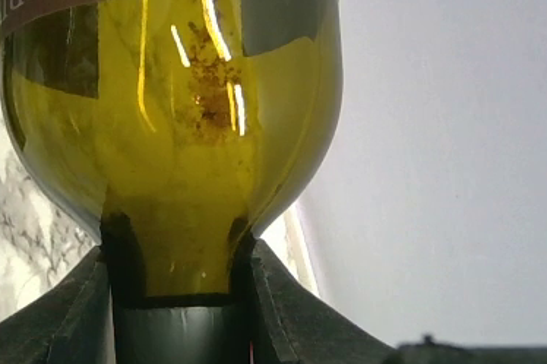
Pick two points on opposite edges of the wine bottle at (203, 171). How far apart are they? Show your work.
Real size ≈ 5.6 cm
Endpoints: (29, 171), (313, 171)
Size in the image = 313 - 29 = 284 px
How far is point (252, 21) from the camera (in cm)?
9.9
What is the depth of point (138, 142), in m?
0.099
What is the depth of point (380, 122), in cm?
35.5
